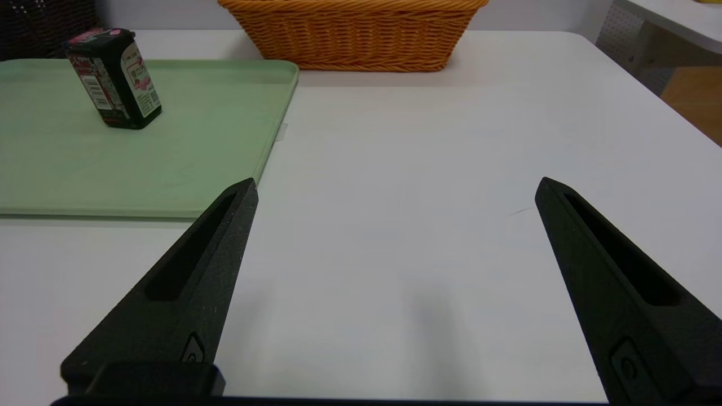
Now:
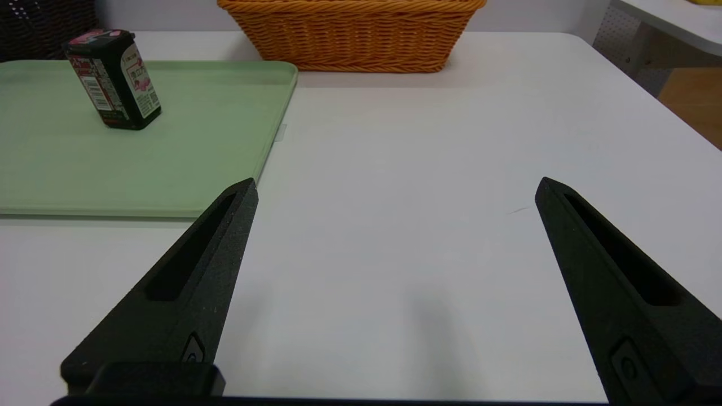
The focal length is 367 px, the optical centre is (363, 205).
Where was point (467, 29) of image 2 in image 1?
[469, 28]
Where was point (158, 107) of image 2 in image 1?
[158, 106]
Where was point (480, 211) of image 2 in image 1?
[482, 211]
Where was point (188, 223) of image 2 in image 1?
[188, 223]
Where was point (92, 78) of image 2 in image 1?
[92, 77]
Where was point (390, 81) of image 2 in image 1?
[391, 80]
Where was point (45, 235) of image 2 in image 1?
[45, 235]
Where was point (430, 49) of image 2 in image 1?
[432, 48]
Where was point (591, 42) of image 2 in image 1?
[594, 40]
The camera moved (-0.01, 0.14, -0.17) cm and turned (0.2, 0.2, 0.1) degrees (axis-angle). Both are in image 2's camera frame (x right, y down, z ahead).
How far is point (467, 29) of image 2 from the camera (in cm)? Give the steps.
Same point in image 1: (469, 28)
Lens distortion: small
Corrected for the turn = (469, 28) rotated by (-0.2, -0.2, -0.1) degrees = (467, 30)
Shift in y = 30 - 29 = 1 px, too small to triangulate
Estimated depth ≈ 57.6 cm
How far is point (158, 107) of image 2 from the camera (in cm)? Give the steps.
Same point in image 1: (158, 106)
Lens distortion: small
Corrected for the turn = (158, 106) rotated by (-0.2, -0.2, -0.1) degrees = (156, 108)
Shift in x = 156 - 158 = -2 px, too small to triangulate
Estimated depth ≈ 36.9 cm
